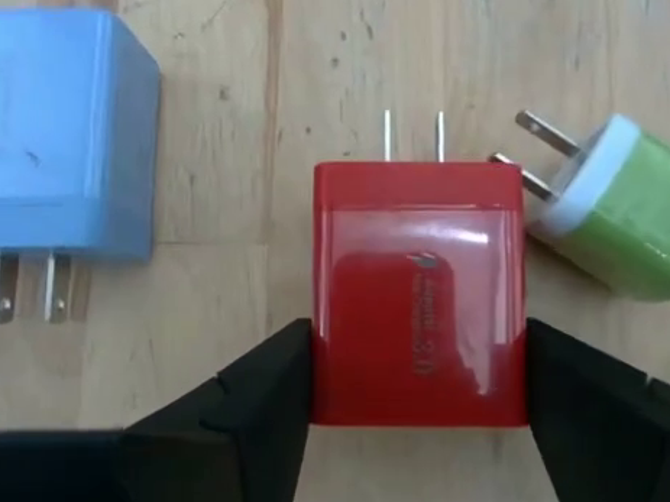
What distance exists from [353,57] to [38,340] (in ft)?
0.368

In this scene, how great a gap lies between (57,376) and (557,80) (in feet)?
0.506

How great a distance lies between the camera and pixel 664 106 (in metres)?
0.123

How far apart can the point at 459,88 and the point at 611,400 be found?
0.092m

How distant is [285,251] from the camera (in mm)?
124

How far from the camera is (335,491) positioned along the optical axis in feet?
0.375

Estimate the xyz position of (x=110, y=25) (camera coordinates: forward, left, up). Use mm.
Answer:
(109, 50, 50)

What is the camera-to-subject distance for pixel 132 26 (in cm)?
13.7

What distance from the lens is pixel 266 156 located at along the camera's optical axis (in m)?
0.129

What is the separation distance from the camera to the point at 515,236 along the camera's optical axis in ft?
0.306

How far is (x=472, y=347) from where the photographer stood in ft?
0.297

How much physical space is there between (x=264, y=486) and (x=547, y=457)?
2.06 inches

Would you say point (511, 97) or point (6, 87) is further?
point (511, 97)

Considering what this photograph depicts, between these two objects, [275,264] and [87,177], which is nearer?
[87,177]

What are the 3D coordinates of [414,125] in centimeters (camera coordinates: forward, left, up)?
(12.7, -2.2, 3.4)

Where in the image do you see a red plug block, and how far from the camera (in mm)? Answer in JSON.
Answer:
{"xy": [418, 313], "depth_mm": 92}

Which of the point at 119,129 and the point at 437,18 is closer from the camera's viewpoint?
the point at 119,129

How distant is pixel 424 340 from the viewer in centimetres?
9.2
